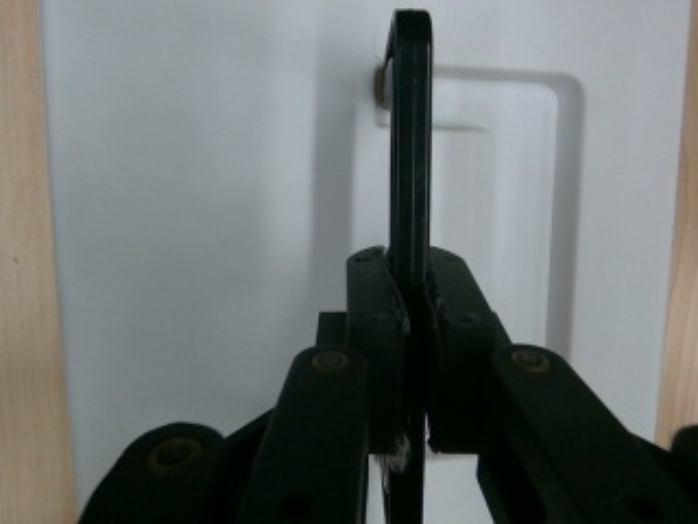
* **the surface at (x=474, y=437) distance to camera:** 0.081 m
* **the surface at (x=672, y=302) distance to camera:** 0.304 m
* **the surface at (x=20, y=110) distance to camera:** 0.248 m
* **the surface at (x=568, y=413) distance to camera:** 0.061 m
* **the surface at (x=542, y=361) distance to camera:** 0.073 m
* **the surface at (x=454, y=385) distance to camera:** 0.079 m
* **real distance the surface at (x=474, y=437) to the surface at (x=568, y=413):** 0.023 m
